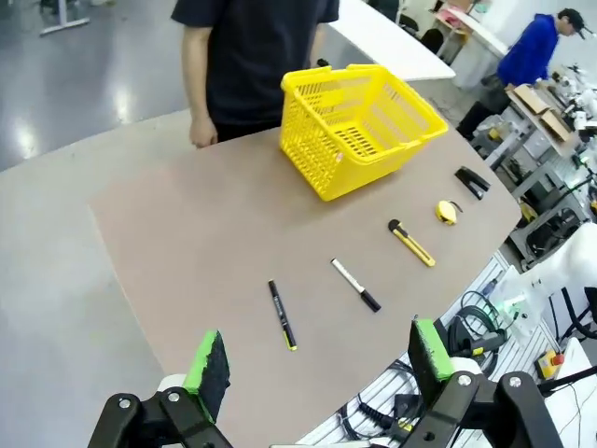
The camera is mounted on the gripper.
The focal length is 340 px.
Input: What's the camera depth reading for the spot at pixel (33, 82)? Tell me briefly.
Output: 177.1 cm from the camera.
Input: The spot at pixel (411, 194) or the spot at pixel (353, 177), farther from camera? Tell me briefly.
Output: The more distant is the spot at pixel (411, 194).
Input: Checking: how far is the spot at pixel (238, 248) from my camera right now? Tell me briefly.
Output: Roughly 62.7 cm.
